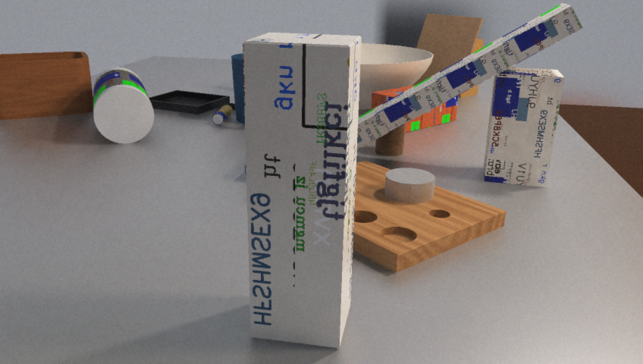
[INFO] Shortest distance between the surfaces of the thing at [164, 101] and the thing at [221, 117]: 2.9 cm
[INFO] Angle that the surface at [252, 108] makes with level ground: 90°
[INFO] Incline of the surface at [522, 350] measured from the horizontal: 0°
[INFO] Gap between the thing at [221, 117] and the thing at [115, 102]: 7.4 cm
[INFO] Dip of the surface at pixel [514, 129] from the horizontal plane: 90°
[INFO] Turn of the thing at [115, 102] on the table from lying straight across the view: 70°
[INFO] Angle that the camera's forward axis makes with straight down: 70°
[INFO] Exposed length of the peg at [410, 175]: 1.6 cm
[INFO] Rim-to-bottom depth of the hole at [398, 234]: 0.5 cm
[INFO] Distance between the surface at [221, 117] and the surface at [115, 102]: 13.4 cm
